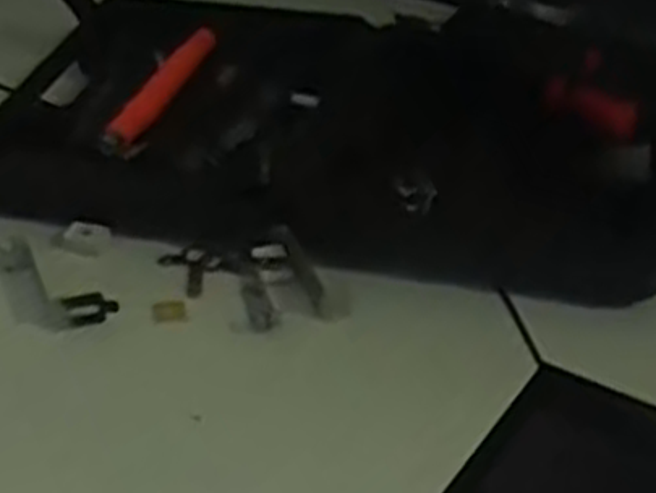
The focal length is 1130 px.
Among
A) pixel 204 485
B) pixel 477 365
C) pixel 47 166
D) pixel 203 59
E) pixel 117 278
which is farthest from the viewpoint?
pixel 203 59

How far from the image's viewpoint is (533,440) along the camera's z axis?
510mm

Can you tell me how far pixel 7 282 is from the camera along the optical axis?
50.0 cm

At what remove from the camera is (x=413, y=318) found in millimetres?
479

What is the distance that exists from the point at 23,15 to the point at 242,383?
33.3 centimetres

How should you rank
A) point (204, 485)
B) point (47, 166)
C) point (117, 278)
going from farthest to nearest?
point (47, 166) → point (117, 278) → point (204, 485)

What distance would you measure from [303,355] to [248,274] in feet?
0.201

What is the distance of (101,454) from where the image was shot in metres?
0.413

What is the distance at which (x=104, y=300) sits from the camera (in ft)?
1.576

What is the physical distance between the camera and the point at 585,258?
516 millimetres

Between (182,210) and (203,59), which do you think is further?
(203,59)

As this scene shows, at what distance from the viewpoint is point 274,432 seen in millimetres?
431

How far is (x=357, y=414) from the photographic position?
17.30 inches

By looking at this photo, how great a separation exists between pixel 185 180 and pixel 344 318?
131mm

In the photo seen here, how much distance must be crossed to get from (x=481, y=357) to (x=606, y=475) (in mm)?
86

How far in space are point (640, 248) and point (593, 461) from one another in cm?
9.4

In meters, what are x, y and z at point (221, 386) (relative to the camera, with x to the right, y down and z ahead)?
(-0.043, 0.056, 0.449)

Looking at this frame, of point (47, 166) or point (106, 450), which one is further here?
point (47, 166)

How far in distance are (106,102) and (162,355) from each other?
7.07 inches

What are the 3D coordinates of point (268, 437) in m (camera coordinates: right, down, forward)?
(-0.023, 0.073, 0.429)

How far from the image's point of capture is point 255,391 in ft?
1.464

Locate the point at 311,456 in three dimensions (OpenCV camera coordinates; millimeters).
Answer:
(-6, 79, 423)

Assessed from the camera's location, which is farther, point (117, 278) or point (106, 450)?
point (117, 278)
